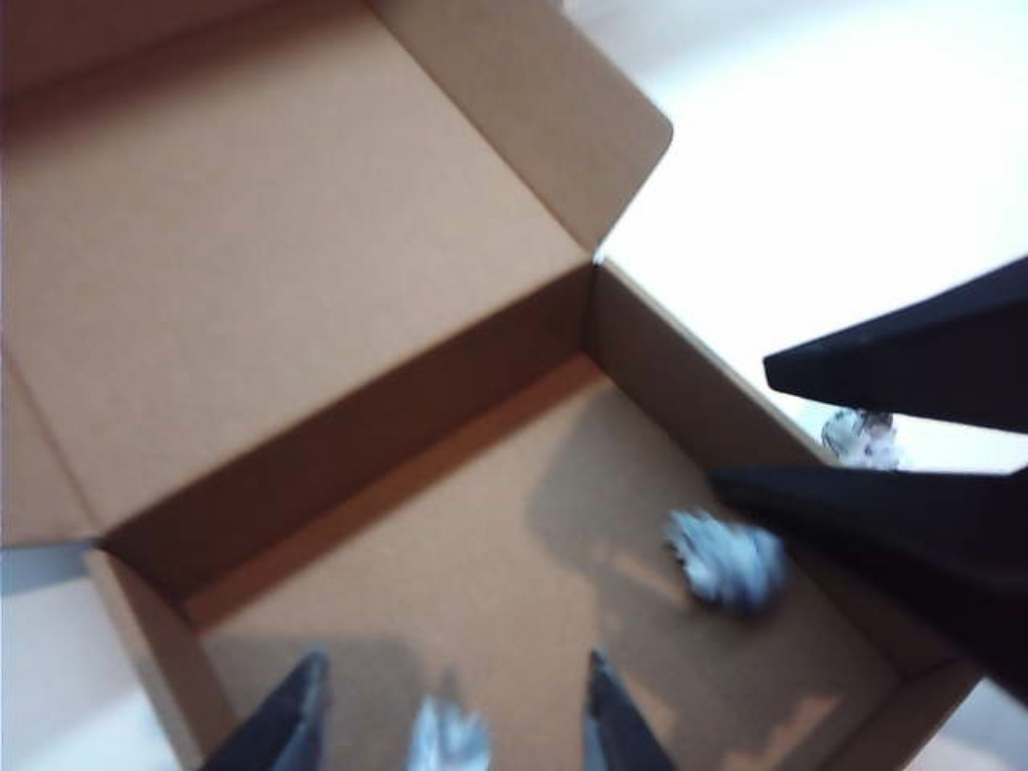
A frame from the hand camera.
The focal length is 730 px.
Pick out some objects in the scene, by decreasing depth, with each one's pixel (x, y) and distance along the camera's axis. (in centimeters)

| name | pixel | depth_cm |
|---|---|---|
| crumpled foil ball | [741, 569] | 26.3 |
| brown cardboard box | [310, 320] | 25.9 |

